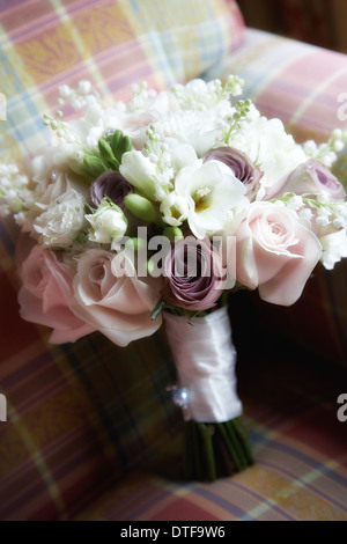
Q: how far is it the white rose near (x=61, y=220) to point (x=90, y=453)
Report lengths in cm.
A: 25.3 cm or so.
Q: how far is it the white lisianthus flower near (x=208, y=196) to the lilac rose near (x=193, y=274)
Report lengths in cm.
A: 5.9 cm or so.
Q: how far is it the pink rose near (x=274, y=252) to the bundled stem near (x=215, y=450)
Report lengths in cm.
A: 21.6 cm or so.
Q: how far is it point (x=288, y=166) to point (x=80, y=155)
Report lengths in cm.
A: 16.2 cm or so.
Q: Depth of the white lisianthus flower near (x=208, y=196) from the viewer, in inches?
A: The white lisianthus flower near (x=208, y=196) sits about 27.0 in away.
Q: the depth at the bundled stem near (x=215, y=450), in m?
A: About 0.812 m from the camera.
